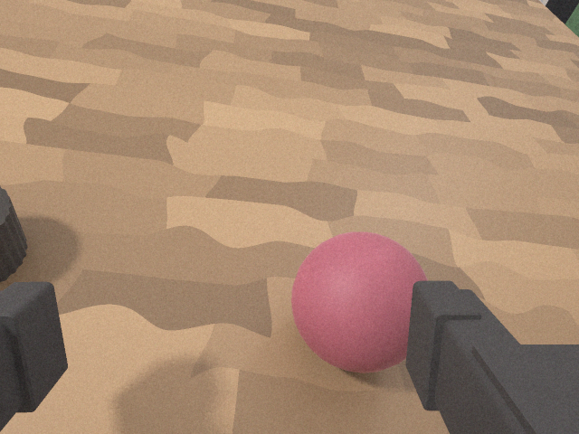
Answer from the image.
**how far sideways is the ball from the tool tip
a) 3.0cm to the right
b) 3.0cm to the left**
a

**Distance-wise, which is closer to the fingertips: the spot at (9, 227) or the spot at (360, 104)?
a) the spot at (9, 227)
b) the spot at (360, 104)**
a

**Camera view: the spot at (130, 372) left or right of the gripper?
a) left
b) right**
a

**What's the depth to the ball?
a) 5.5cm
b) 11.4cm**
b

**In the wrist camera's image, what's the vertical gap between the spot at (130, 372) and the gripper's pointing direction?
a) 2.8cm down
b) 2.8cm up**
a

